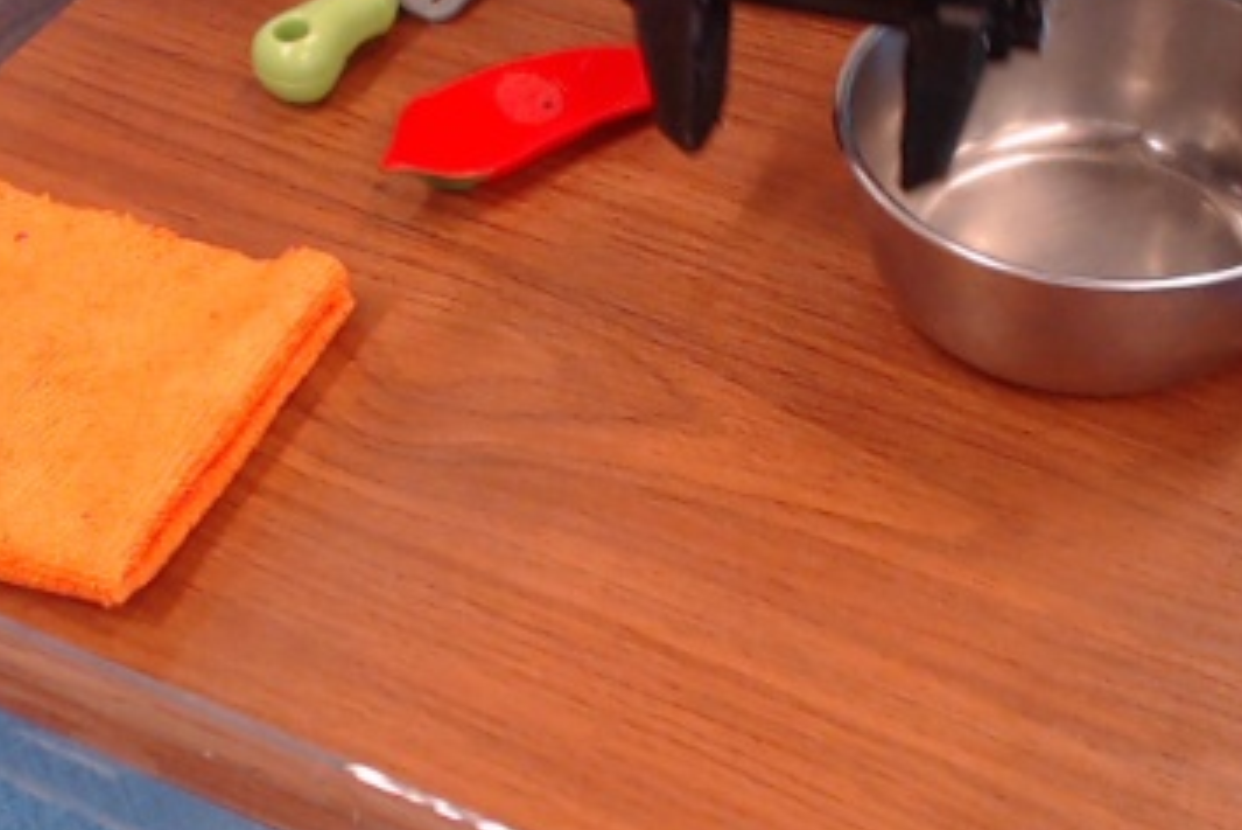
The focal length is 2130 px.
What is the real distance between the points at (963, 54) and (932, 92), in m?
0.01
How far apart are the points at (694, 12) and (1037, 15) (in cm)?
7.6
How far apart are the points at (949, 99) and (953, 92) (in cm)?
0.2
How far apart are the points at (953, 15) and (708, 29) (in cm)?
6.4
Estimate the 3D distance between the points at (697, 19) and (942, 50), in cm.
5.8
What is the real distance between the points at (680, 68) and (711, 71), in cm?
1.9
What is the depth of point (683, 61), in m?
0.48
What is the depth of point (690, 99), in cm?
49.0
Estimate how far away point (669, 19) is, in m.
0.48
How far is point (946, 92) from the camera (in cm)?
46.7
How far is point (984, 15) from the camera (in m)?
0.45
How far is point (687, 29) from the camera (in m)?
0.48
